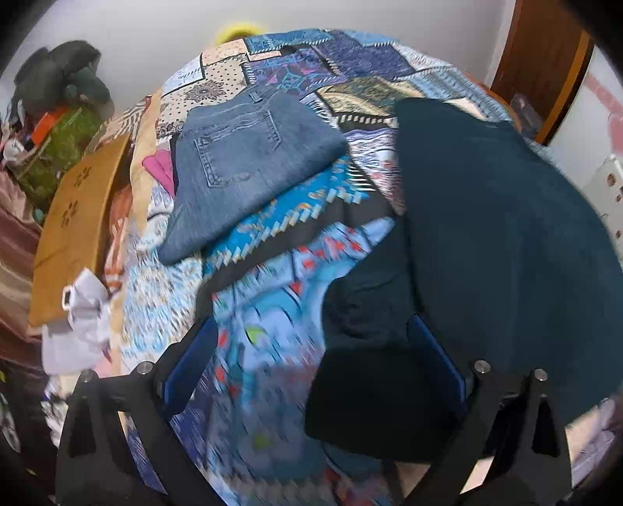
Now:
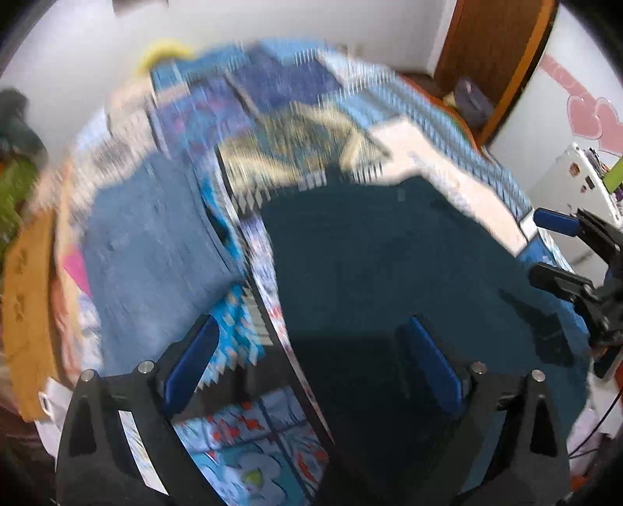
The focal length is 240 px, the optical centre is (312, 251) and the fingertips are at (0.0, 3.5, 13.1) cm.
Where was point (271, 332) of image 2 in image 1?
[372, 184]
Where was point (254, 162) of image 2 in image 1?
[350, 99]
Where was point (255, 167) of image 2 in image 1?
[352, 101]
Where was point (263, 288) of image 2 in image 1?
[362, 167]
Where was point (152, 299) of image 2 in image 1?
[252, 167]
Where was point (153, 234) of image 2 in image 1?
[259, 127]
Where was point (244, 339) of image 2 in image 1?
[350, 186]
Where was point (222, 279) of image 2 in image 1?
[340, 141]
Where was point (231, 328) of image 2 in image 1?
[339, 178]
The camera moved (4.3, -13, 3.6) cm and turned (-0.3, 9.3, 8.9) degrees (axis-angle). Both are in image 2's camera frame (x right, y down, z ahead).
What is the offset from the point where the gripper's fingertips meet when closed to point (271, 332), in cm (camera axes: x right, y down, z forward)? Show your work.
Match in image 1: (372, 184)
Lens distortion: small
Without the rotation = (372, 184) rotated by (0.3, -9.3, -8.9) degrees = (321, 179)
Disparity in y = 179 - 332 = -153 px
Pixels from centre = 179 - 251 = -72 px
Depth = (focal length * move down - pixels from centre * move ahead) / disparity = (240 * (-13) - (-72) * 3.6) / (-153) = (-3120 - (-259.2)) / (-153) = -2860.8 / (-153) = 18.7 cm
Right of the camera ≈ -3.4 cm
Down from the camera ≈ 6.7 cm
Offset = (right, down, depth) - fingertips = (-3.4, 6.7, 18.7) - (0.0, 3.5, 13.1) = (-3.4, 3.2, 5.6) cm
Between the fingers? no
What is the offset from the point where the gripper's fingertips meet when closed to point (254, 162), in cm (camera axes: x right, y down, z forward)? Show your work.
Match in image 1: (350, 99)
Lens distortion: too large to triangulate
Depth by eye ≈ 28.1 cm
Right of the camera ≈ -7.2 cm
Down from the camera ≈ -11.1 cm
Offset = (right, down, depth) - fingertips = (-7.2, -11.1, 28.1) - (0.0, 3.5, 13.1) = (-7.2, -14.6, 15.0) cm
Between the fingers? no
